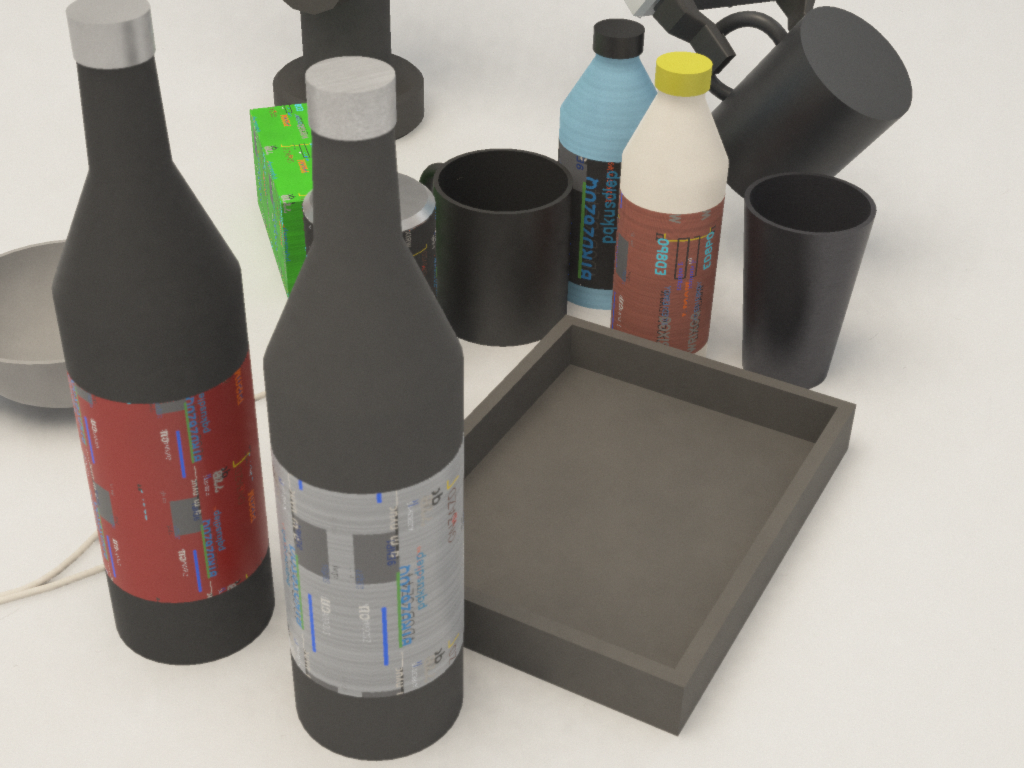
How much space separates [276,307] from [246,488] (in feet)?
0.984

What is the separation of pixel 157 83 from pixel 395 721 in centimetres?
27.9

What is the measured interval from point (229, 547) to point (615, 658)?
0.582 feet

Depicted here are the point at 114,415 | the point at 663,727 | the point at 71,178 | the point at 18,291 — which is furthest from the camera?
the point at 71,178

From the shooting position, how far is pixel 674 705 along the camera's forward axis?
2.104 ft

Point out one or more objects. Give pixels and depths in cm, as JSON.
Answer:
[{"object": "bottle", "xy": [159, 367], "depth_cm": 58.3}, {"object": "mug", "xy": [499, 251], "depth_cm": 85.9}]

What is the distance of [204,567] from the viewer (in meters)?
0.649

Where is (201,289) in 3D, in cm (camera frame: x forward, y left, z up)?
(58.0, 12.2, 3.7)

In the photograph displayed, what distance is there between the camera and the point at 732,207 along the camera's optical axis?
1.047m

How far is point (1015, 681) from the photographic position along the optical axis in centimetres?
68.2

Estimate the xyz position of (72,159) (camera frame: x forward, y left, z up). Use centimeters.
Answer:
(108.8, 32.5, 16.6)

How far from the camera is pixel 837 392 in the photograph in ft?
2.841

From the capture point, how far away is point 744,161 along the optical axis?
2.992 feet

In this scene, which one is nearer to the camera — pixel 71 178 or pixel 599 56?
pixel 599 56

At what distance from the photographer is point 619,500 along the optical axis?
0.777 metres

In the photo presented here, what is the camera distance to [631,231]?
2.712 feet

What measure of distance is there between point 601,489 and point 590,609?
0.091 meters

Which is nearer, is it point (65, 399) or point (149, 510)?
point (149, 510)
